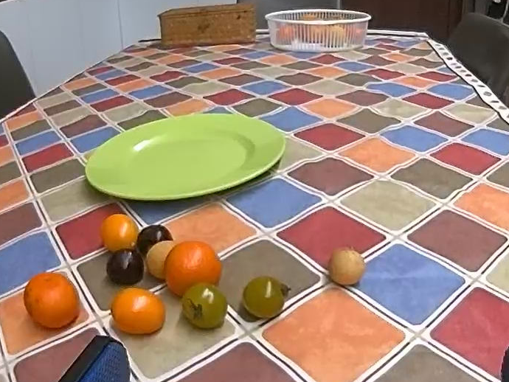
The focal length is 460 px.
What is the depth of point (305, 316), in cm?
29.0
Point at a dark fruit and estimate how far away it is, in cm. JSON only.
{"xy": [126, 266], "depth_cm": 30.7}
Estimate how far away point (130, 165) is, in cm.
47.4
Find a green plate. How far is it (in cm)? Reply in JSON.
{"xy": [188, 156], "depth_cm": 49.4}
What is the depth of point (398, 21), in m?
2.49
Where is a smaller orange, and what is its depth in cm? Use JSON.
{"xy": [118, 229], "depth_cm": 33.5}
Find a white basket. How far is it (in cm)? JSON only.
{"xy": [302, 29], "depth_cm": 98.7}
